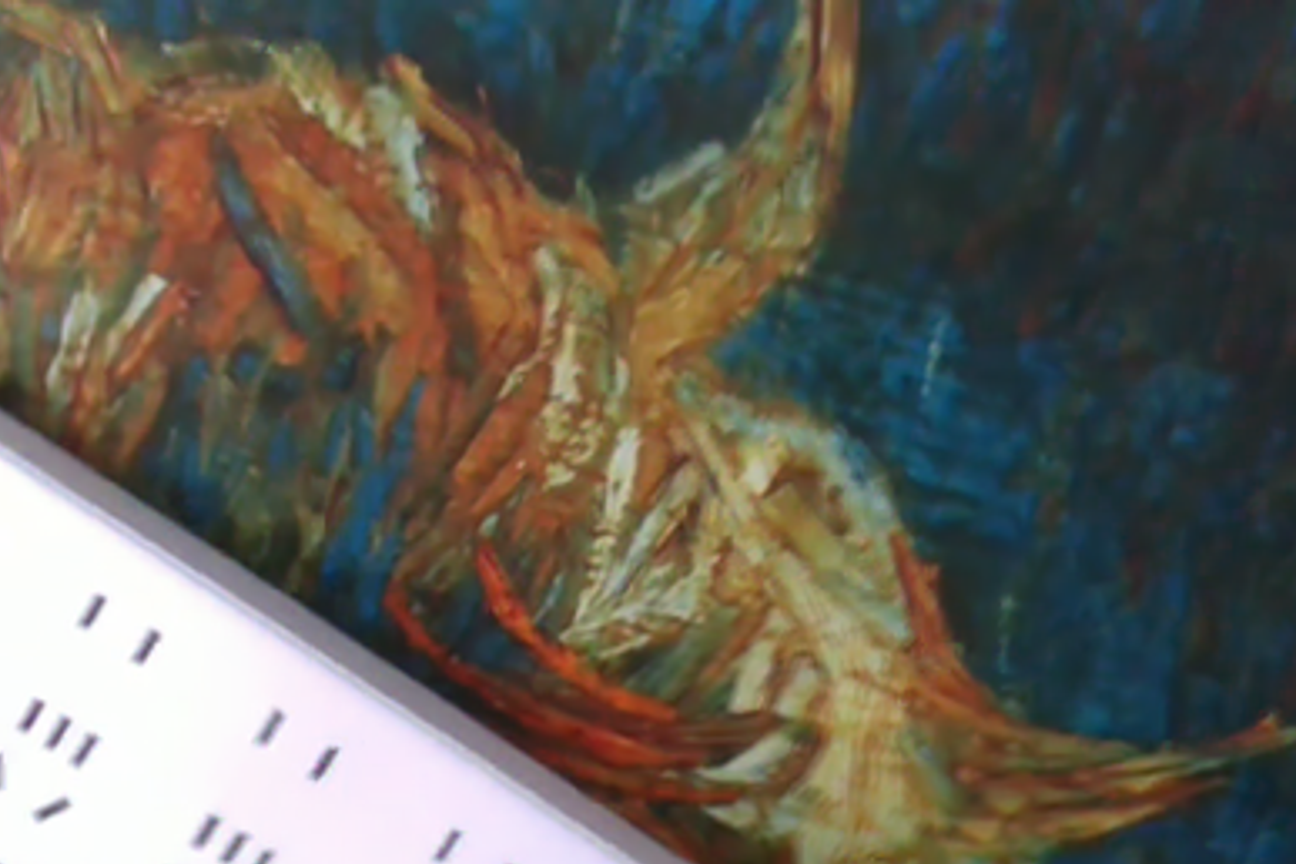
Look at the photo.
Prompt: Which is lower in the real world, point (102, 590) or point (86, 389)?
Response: Point (86, 389).

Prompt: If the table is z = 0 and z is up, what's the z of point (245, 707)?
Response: Approximately 1.1 inches.

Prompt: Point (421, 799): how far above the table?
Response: Approximately 1.1 inches.

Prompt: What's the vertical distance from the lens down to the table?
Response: Approximately 12.1 inches.

